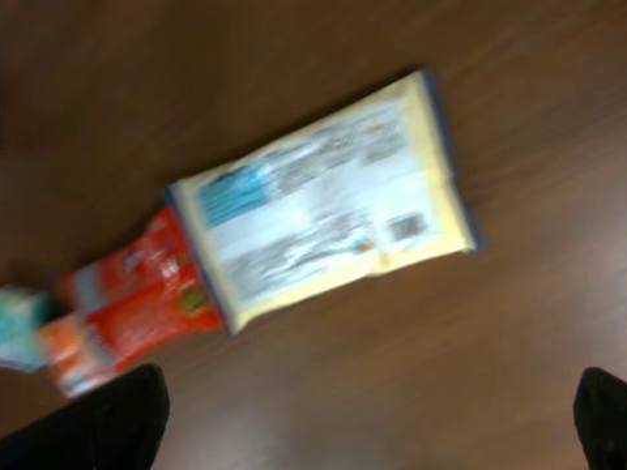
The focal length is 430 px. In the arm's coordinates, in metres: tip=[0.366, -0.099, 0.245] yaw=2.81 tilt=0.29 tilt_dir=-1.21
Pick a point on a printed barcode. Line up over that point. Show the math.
Printed barcode: pixel (406, 227)
Where the gripper would land: (429, 221)
Gap right in the picture ≈ -0.016 m
Gap up in the picture ≈ -0.006 m
Picture right, in the arm's axes = (cos(yaw), sin(yaw)) = (cos(2.81), sin(2.81)) = (-0.946, 0.326)
Picture up, in the arm's axes = (-sin(yaw), cos(yaw)) = (-0.326, -0.946)
Move = gap right × picture right + gap up × picture up = -0.016 × (-0.946, 0.326) + (-0.006) × (-0.326, -0.946) = (0.017, 0.000) m
Goal = tip + move = (0.366, -0.099) + (0.017, 0.000) = (0.383, -0.099) m
Length of the move = √(0.017² + 0.000²) = 0.017 m
Lined up before moving (within 0.02 m)? 0.017 < 0.02, so yes
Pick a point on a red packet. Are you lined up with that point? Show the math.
Red packet: pixel (136, 298)
Where the gripper would land: (429, 221)
Gap right in the picture ≈ -0.251 m
Gap up in the picture ≈ -0.077 m
Picture right, in the arm's axes = (cos(yaw), sin(yaw)) = (cos(2.81), sin(2.81)) = (-0.946, 0.326)
Picture up, in the arm's axes = (-sin(yaw), cos(yaw)) = (-0.326, -0.946)
Move = gap right × picture right + gap up × picture up = -0.251 × (-0.946, 0.326) + (-0.077) × (-0.326, -0.946) = (0.263, -0.009) m
Goal = tip + move = (0.366, -0.099) + (0.263, -0.009) = (0.629, -0.108) m
Length of the move = √(0.263² + (-0.009)²) = 0.263 m
Lined up (within 0.02 m)? 0.263 ≥ 0.02, so no
